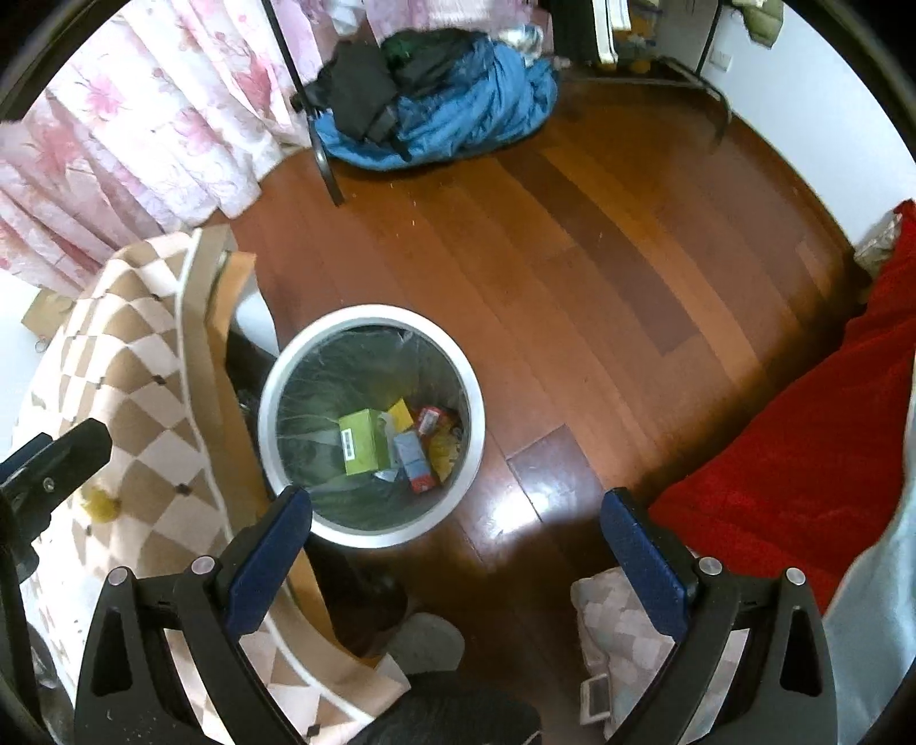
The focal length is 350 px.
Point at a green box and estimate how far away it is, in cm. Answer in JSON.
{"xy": [364, 440], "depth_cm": 48.4}
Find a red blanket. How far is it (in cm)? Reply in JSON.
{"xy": [739, 510], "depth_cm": 28.4}
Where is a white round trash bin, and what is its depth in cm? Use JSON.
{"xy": [360, 358], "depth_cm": 43.7}
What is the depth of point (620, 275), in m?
0.648
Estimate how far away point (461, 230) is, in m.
0.705
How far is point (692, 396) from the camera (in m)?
0.579
